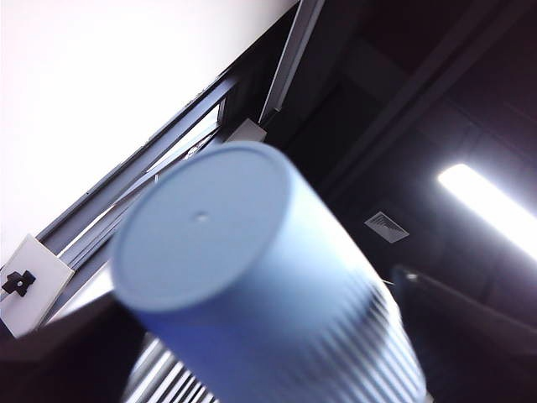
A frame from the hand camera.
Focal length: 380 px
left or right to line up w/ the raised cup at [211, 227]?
left
